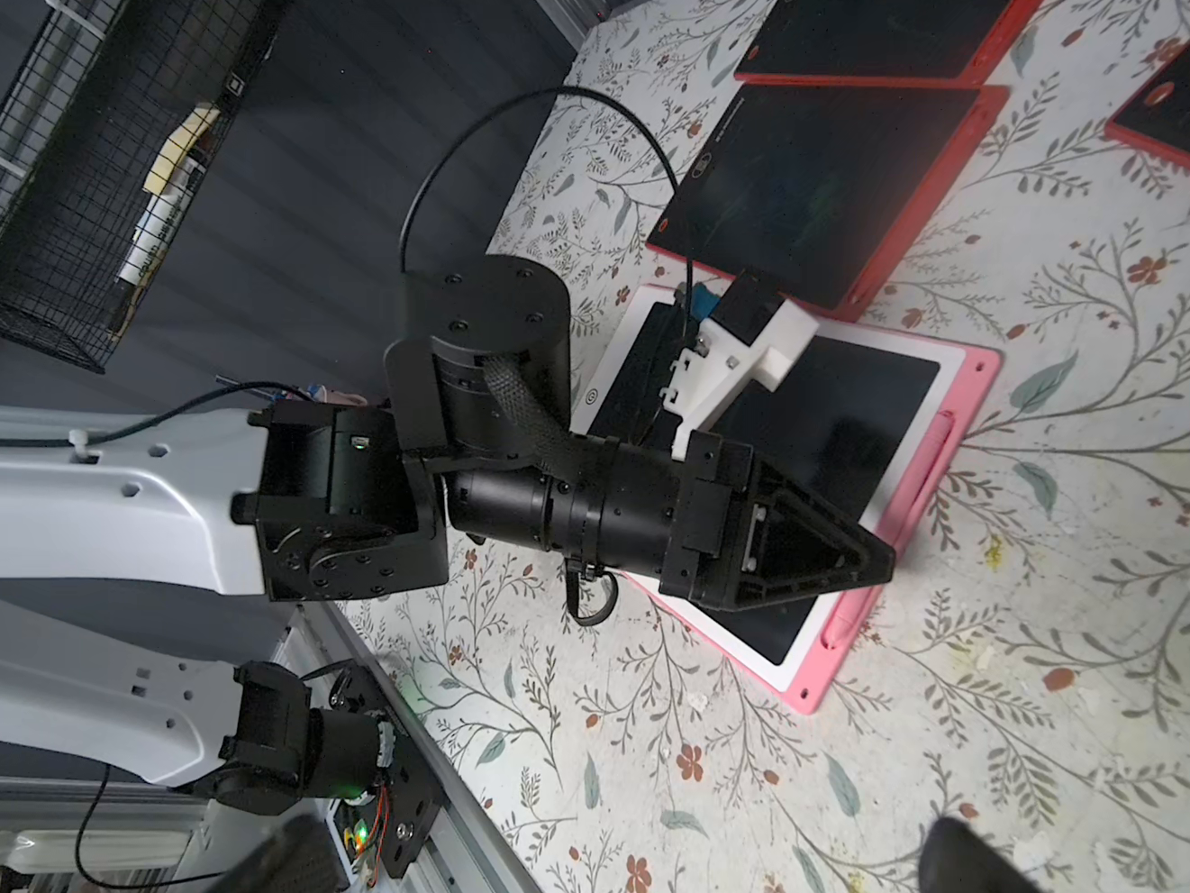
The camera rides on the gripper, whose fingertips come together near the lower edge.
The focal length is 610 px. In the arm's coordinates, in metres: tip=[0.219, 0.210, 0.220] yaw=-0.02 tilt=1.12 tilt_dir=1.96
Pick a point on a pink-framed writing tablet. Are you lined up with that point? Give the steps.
Pink-framed writing tablet: pixel (865, 397)
Where the gripper would land if it went straight down: (968, 864)
Gap right in the image: about 0.001 m
Gap up in the image: about 0.206 m
Image right, in the arm's axes = (cos(yaw), sin(yaw)) = (cos(-0.02), sin(-0.02)) = (1.000, -0.020)
Image up, in the arm's axes = (-sin(yaw), cos(yaw)) = (0.020, 1.000)
Move = gap right * image right + gap up * image up = 0.001 * (1.000, -0.020) + 0.206 * (0.020, 1.000) = (0.005, 0.206) m
Goal = tip + move = (0.219, 0.210) + (0.005, 0.206) = (0.224, 0.416) m
Distance to move = sqrt(0.005^2 + 0.206^2) = 0.206 m
Lined up (within 0.02 m)? 0.206 >= 0.02, so no
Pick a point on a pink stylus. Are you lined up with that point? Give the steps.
Pink stylus: pixel (931, 454)
Where the gripper would land if it went straight down: (968, 864)
Gap right in the image: about 0.025 m (as if seen from straight overhead; perspective puts the point's pixel left of the landing spot)
Gap up in the image: about 0.164 m
Image right, in the arm's axes = (cos(yaw), sin(yaw)) = (cos(-0.02), sin(-0.02)) = (1.000, -0.020)
Image up, in the arm's axes = (-sin(yaw), cos(yaw)) = (0.020, 1.000)
Move = gap right * image right + gap up * image up = 0.025 * (1.000, -0.020) + 0.164 * (0.020, 1.000) = (0.028, 0.164) m
Goal = tip + move = (0.219, 0.210) + (0.028, 0.164) = (0.247, 0.374) m
Distance to move = sqrt(0.028^2 + 0.164^2) = 0.166 m
Lined up (within 0.02 m)? 0.166 >= 0.02, so no
